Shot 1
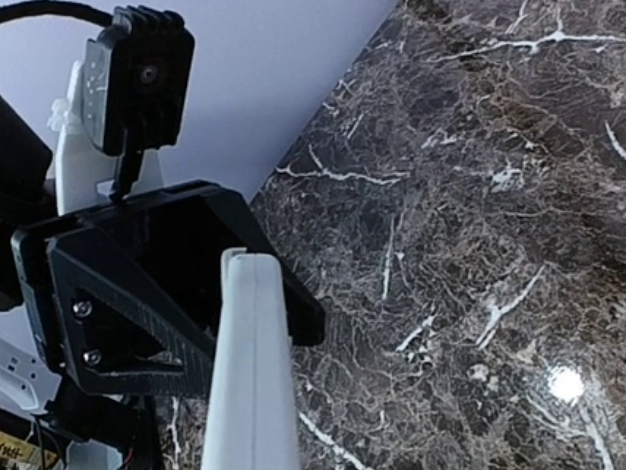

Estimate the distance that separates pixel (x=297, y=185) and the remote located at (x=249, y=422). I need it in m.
0.582 metres.

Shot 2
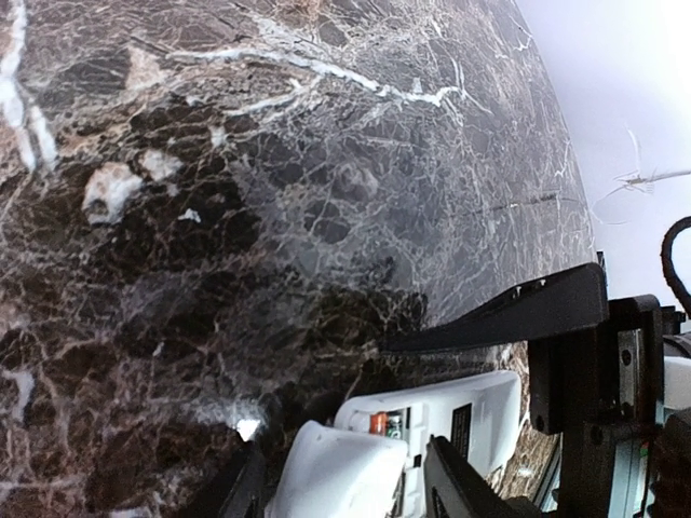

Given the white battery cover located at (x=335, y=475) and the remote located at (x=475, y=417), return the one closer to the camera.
The white battery cover.

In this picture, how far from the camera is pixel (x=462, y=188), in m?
0.194 metres.

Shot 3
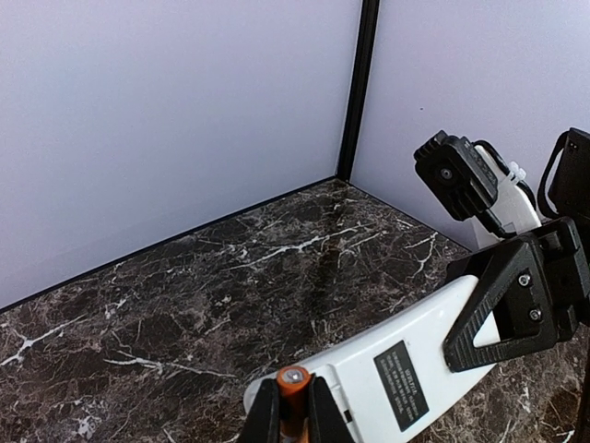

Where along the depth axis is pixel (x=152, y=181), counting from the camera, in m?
0.501 metres.

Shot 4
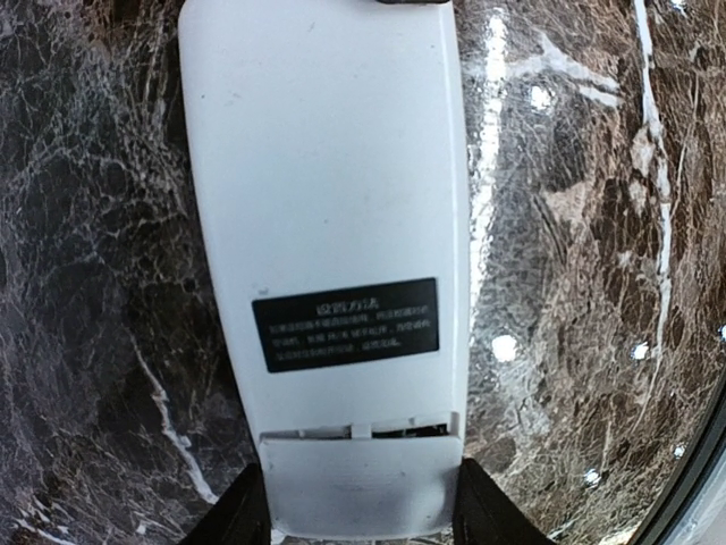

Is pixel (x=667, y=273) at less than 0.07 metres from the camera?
No.

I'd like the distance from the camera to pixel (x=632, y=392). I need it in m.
0.118 metres.

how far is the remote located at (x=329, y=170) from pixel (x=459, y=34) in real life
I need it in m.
0.052 metres.

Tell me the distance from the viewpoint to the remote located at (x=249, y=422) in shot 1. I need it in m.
0.080 metres.

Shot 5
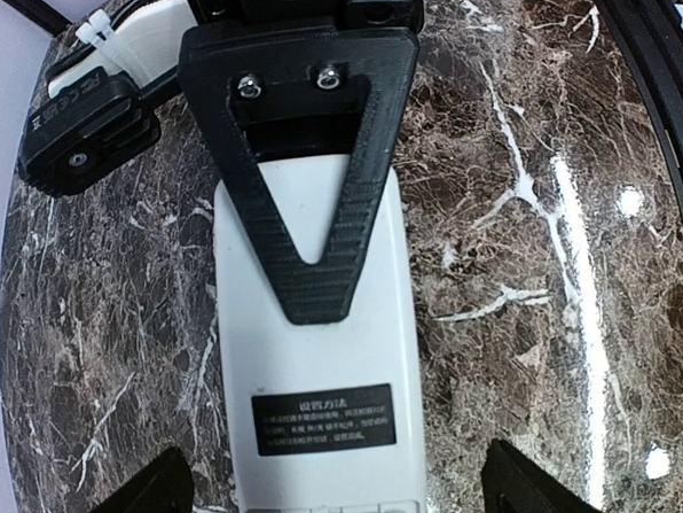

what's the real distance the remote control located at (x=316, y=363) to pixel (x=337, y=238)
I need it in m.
0.032 metres.

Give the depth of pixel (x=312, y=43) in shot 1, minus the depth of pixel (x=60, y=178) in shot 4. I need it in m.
0.656 metres.

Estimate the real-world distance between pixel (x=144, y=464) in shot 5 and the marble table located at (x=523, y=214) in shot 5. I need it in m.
0.344 metres.

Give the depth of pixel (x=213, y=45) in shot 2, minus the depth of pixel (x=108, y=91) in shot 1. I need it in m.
-0.061 metres.

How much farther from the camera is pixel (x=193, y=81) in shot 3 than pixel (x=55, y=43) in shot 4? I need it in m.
0.397 metres.

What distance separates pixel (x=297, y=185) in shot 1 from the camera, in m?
0.654 metres.

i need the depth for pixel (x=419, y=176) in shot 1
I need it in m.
0.472 metres.

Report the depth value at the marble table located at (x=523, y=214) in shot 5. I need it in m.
0.227 metres.

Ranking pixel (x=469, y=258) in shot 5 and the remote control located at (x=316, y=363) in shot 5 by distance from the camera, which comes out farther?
Pixel (x=469, y=258) in shot 5.

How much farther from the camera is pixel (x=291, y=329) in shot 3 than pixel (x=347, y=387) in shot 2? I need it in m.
0.286 metres.

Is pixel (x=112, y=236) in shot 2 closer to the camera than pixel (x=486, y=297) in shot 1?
Yes.

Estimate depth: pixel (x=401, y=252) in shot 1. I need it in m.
0.434 metres.

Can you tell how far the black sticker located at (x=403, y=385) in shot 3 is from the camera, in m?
0.111 metres.

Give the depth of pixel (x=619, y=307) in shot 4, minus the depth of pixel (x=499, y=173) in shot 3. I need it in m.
-0.058 metres.

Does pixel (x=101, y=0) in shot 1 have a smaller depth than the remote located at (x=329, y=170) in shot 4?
No.

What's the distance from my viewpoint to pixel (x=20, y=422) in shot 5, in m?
0.327 metres.

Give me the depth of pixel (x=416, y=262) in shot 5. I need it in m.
0.241 metres.

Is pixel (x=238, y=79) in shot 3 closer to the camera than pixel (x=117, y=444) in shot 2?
No.

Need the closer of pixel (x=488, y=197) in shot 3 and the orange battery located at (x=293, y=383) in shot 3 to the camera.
The orange battery located at (x=293, y=383) in shot 3.

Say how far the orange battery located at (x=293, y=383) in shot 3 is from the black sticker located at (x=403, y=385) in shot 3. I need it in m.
0.056 metres.

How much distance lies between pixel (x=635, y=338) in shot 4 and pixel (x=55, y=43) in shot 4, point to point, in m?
0.202 metres.

